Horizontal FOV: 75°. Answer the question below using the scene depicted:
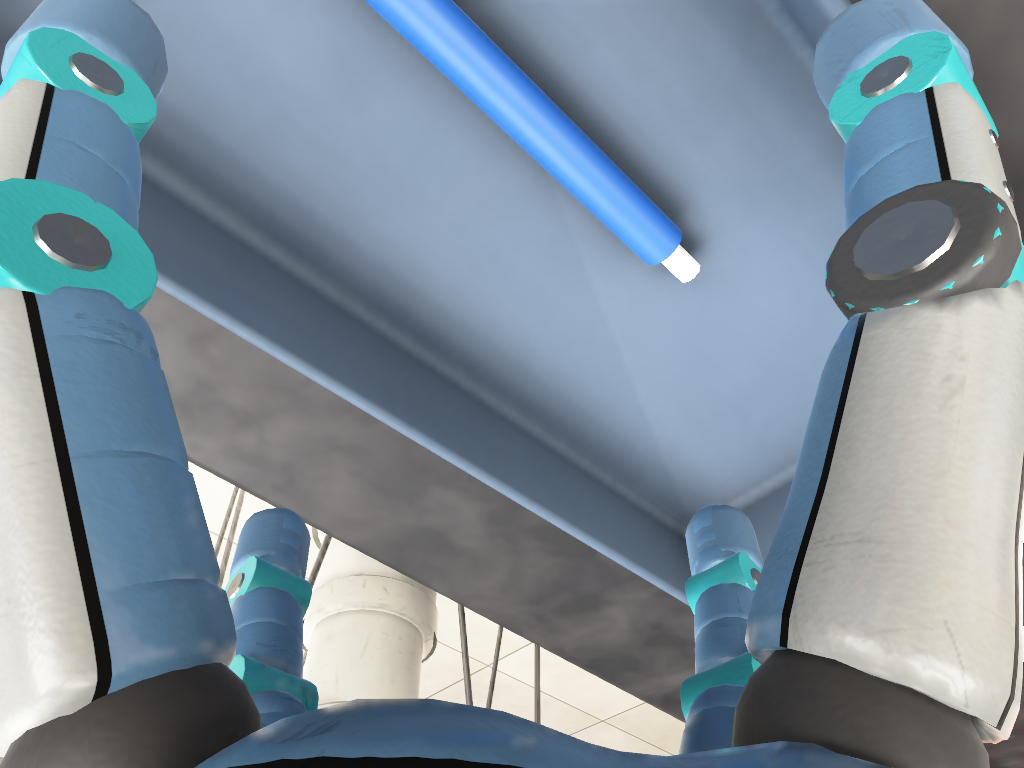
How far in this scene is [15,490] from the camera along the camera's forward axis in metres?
0.045

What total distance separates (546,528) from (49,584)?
31.9 cm

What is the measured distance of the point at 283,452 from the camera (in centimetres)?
31.3

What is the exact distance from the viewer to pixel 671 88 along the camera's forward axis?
8.10 inches

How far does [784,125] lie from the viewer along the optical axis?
21.4cm

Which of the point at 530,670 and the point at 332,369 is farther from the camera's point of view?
the point at 530,670

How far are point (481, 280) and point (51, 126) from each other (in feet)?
0.609

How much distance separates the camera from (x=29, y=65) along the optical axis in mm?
69

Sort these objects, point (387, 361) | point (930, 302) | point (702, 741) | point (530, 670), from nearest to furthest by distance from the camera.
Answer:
point (930, 302) < point (702, 741) < point (387, 361) < point (530, 670)

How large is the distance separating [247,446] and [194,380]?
0.136 ft

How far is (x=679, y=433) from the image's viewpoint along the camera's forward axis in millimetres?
299

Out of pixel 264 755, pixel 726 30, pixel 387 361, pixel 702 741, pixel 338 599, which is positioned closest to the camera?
pixel 264 755

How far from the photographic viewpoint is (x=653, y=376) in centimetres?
27.8

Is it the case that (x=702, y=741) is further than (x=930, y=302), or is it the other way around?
(x=702, y=741)

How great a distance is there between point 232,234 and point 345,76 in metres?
0.067

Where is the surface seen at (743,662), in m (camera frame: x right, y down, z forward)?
(0.039, 0.047, 0.114)

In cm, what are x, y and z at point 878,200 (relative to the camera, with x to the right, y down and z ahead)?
(3.6, -1.8, 6.6)

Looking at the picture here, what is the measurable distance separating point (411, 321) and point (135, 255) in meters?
0.196

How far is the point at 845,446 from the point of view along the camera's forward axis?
0.052m

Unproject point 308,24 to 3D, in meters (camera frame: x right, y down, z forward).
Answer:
(-0.058, -0.103, 0.193)

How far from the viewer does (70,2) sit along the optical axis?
0.263 feet

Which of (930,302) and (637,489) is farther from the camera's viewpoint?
(637,489)

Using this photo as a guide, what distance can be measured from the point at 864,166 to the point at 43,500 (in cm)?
8.0
